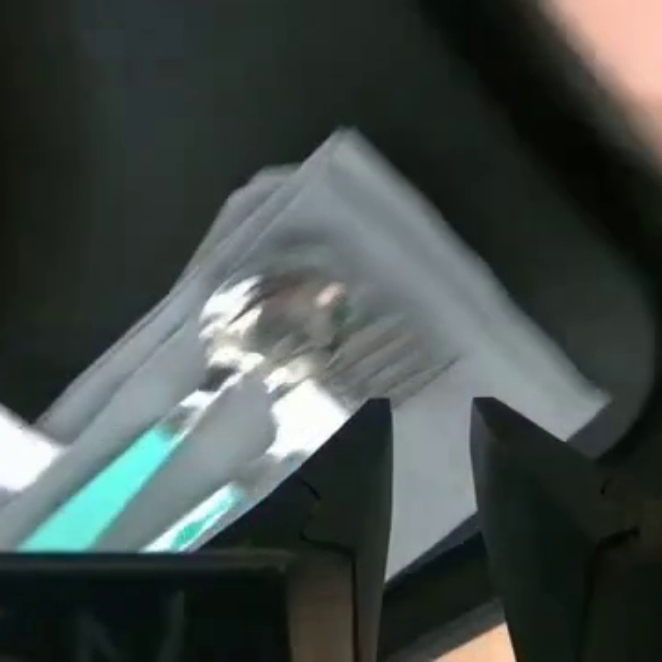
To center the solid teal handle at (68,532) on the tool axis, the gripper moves 13 cm left and 9 cm down.
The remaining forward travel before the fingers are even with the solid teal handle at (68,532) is 8 cm.
